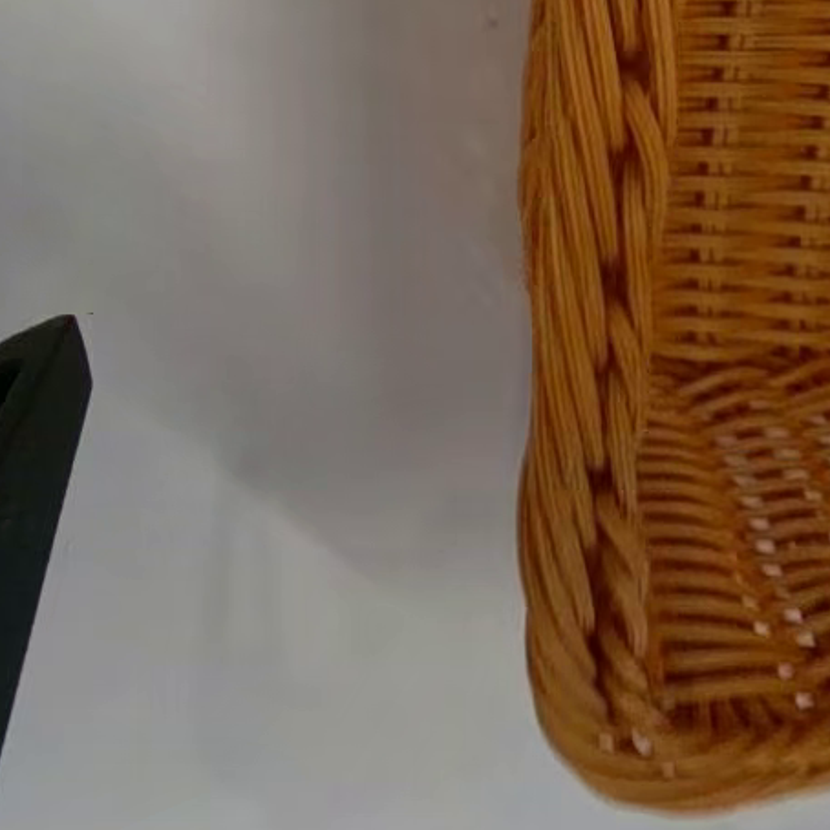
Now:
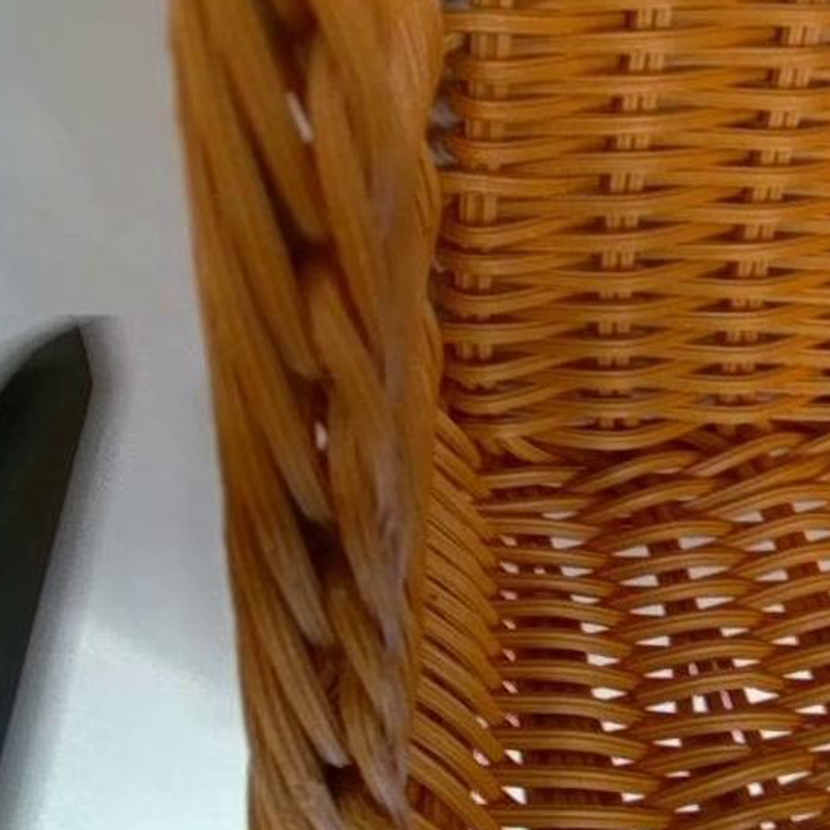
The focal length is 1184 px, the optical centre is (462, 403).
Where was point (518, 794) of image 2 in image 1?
[653, 603]
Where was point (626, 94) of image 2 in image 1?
[714, 74]
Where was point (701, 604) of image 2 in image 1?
[785, 475]
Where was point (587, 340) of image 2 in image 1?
[677, 277]
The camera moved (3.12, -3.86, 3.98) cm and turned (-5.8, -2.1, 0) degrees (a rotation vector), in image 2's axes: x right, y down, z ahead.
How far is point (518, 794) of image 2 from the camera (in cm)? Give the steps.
In image 1: (653, 603)
Lens distortion: small
With the camera's turn undone = (653, 603) rotated by (5.8, 2.1, 0) degrees = (695, 482)
Disparity in y = 482 - 794 = -312 px
Pixels from centre = 482 - 403 = 79 px
Depth = (focal length * move down - pixels from centre * move ahead) / disparity = (1184 * (-3.86) - 79 * 3.98) / (-312) = (-4570.24 - 314.42) / (-312) = -4884.66 / (-312) = 15.7 cm
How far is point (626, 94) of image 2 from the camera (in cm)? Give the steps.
In image 1: (714, 74)
Lens distortion: small
With the camera's turn undone = (714, 74) rotated by (5.8, 2.1, 0) degrees = (769, -63)
Disparity in y = -63 - 94 = -157 px
Pixels from centre = -63 - 403 = -466 px
Depth = (focal length * move down - pixels from centre * move ahead) / disparity = (1184 * (-3.86) - (-466) * 3.98) / (-157) = (-4570.24 - (-1854.68)) / (-157) = -2715.56 / (-157) = 17.3 cm
